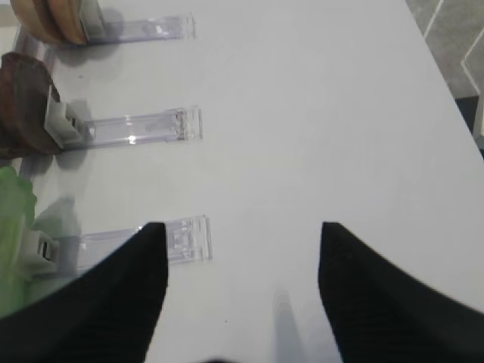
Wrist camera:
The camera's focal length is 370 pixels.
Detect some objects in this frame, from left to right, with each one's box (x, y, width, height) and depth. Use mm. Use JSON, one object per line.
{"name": "green plastic object", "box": [0, 166, 37, 152], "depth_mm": 283}
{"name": "brown wooden disc", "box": [0, 53, 60, 102], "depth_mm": 308}
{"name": "clear plastic rail", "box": [35, 216, 177, 64], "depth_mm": 323}
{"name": "clear plastic rail", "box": [66, 107, 137, 43], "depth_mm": 386}
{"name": "clear plastic rail", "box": [89, 15, 106, 30], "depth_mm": 461}

